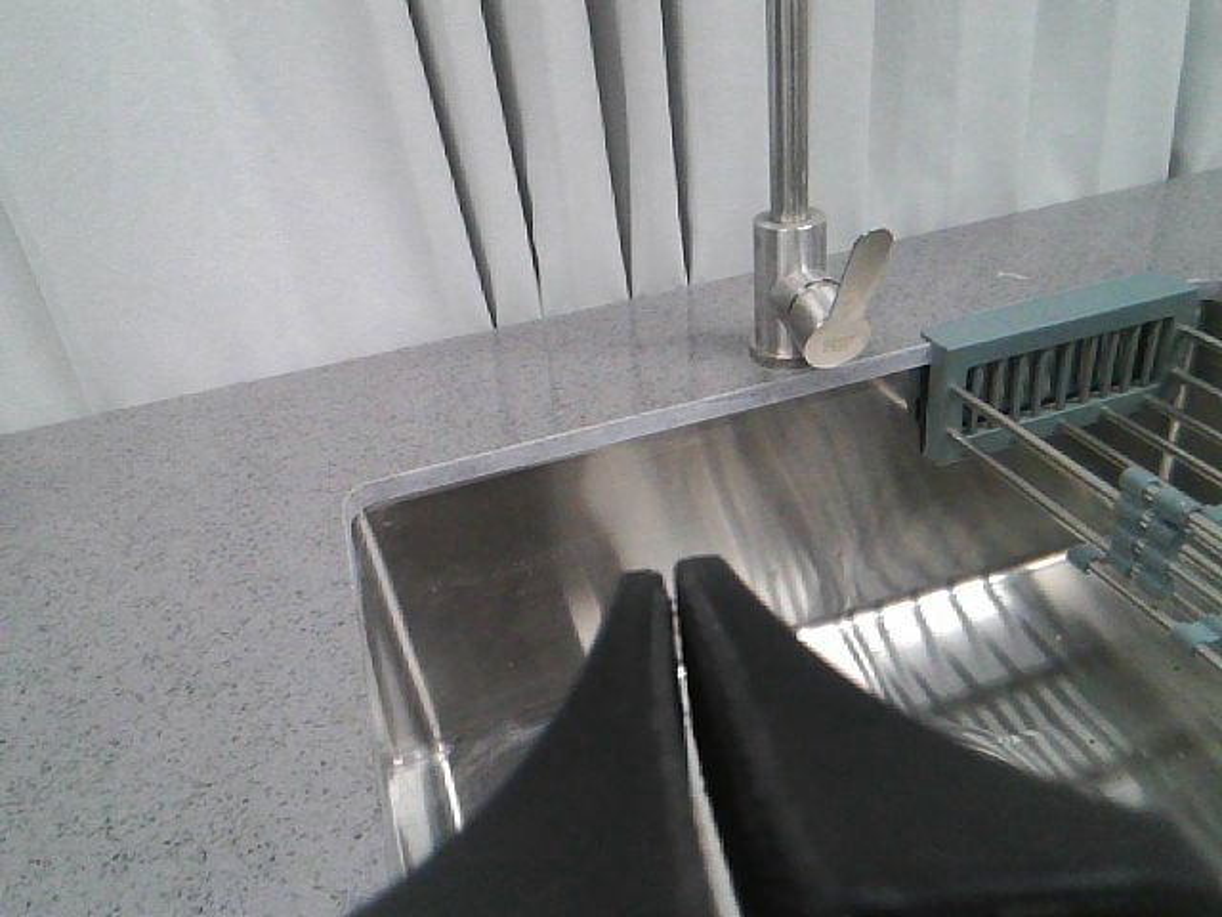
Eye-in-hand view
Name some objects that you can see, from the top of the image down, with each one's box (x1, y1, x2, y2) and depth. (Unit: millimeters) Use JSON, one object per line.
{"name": "silver faucet", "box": [750, 0, 892, 367], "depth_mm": 550}
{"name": "teal dish rack", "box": [920, 273, 1222, 669], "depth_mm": 628}
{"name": "metal sink", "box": [351, 373, 1222, 875], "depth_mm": 637}

